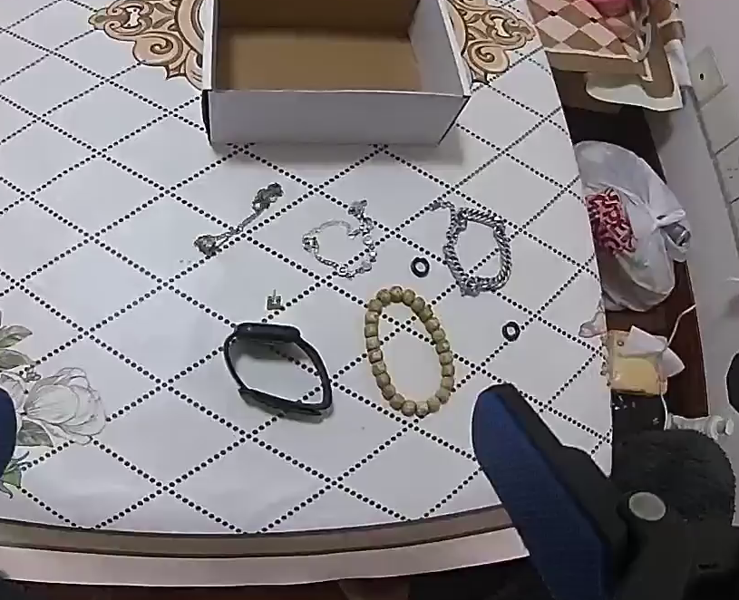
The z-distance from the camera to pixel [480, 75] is 0.458 m.
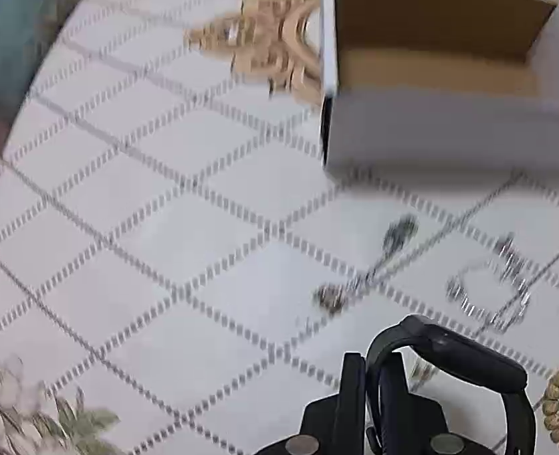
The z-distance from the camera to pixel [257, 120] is 0.264 m.
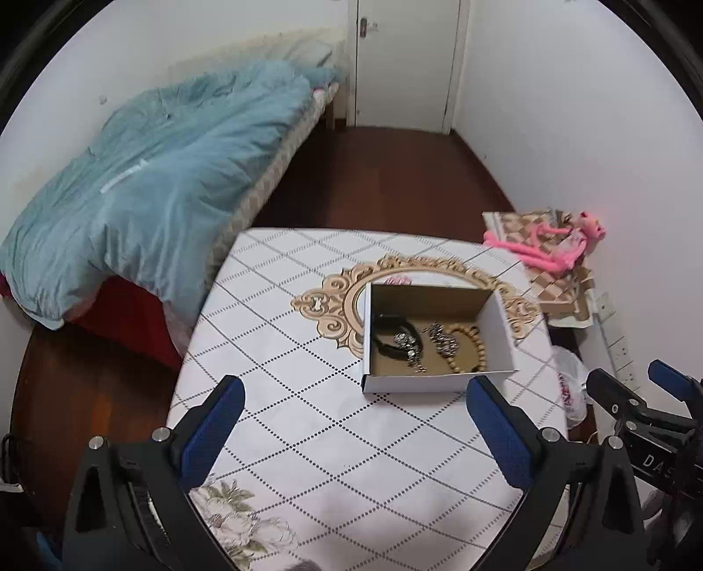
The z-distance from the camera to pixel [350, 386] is 0.325 m.
